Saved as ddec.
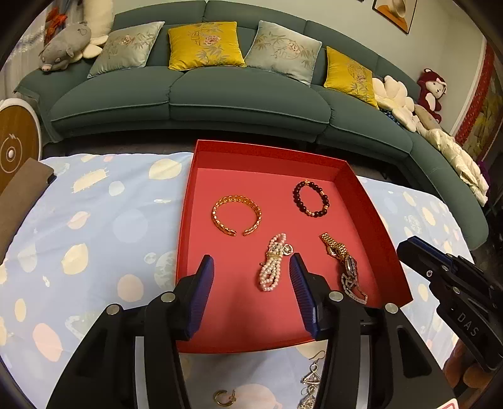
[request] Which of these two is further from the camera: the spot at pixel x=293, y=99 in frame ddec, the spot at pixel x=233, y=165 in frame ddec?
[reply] the spot at pixel x=293, y=99 in frame ddec
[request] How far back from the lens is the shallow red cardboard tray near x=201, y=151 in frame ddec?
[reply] 10.1 inches
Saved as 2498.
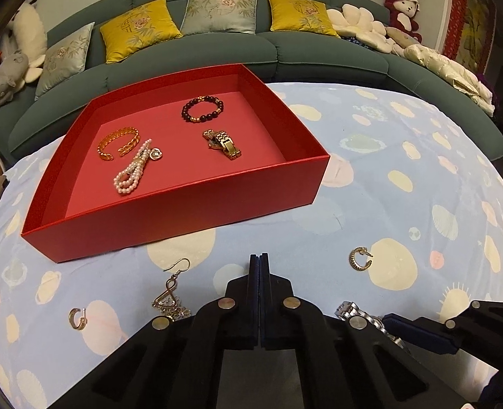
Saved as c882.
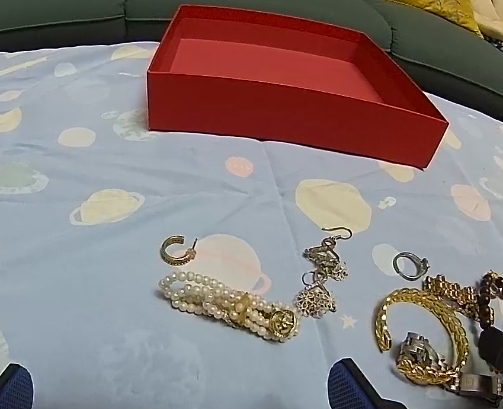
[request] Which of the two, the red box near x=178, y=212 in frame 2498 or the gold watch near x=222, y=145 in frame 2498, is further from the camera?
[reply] the gold watch
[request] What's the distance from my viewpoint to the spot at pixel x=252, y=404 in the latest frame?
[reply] 5.5 inches
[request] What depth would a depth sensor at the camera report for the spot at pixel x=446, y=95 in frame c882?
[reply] 38.7 inches
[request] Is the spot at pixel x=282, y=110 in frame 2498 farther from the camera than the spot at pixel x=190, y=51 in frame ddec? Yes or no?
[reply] no
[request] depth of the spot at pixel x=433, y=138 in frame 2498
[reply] 10.4 inches
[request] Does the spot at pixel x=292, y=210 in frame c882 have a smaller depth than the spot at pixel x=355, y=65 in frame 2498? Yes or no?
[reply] yes
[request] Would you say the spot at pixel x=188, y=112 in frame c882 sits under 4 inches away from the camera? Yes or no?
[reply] no
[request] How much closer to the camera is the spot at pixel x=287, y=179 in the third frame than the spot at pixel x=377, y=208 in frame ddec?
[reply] 2.2 inches
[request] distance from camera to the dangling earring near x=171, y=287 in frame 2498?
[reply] 4.9 inches
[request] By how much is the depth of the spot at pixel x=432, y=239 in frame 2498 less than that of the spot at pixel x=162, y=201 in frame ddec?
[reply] 3.4 inches
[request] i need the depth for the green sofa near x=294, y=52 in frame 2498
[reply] 28.4 inches
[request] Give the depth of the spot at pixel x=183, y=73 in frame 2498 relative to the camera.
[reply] 10.0 inches
